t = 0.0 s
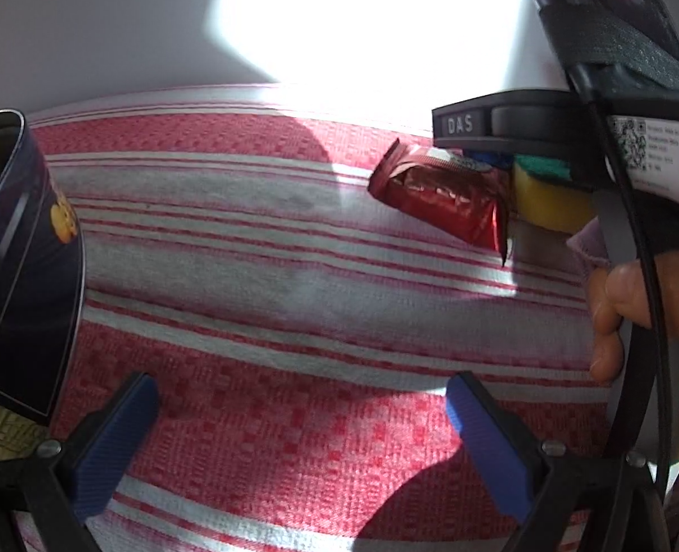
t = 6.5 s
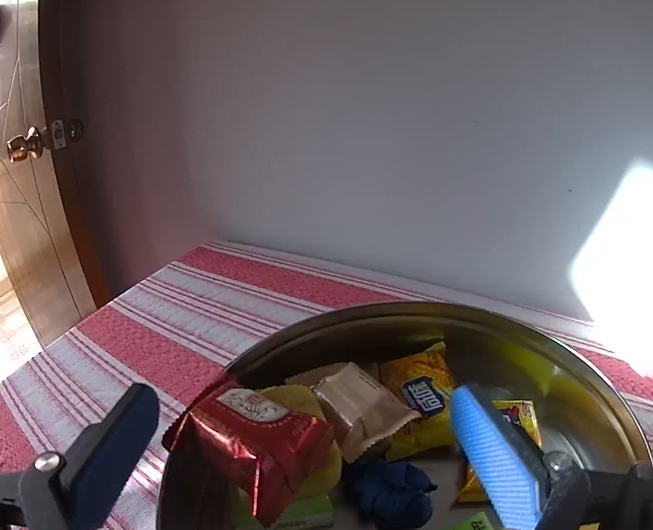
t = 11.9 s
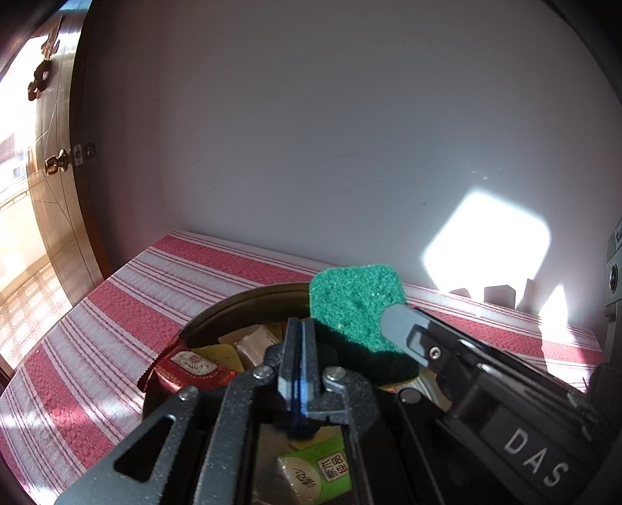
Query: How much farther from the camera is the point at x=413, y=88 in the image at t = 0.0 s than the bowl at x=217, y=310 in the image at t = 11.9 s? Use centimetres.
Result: 6.5 cm.
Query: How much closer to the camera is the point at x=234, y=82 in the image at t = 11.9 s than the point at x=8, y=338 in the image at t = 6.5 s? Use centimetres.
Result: 116.7 cm.
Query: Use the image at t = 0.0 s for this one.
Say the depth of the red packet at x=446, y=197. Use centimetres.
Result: 15.9 cm.
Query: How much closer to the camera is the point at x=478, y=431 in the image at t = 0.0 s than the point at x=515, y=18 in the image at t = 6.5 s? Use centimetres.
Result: 15.6 cm.
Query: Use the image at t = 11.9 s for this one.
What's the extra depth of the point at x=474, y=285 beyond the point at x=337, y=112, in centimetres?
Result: 6.9 cm.
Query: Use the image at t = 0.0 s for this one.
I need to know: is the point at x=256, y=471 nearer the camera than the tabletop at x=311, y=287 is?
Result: Yes.
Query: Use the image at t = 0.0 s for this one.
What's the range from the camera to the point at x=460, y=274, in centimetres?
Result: 16.2 cm.
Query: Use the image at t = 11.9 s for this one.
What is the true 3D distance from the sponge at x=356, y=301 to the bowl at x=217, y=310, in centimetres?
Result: 14.3 cm.
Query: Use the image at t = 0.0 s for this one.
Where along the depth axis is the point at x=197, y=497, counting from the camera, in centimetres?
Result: 9.4 cm.
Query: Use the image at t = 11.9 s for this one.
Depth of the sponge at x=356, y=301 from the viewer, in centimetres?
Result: 12.3 cm.
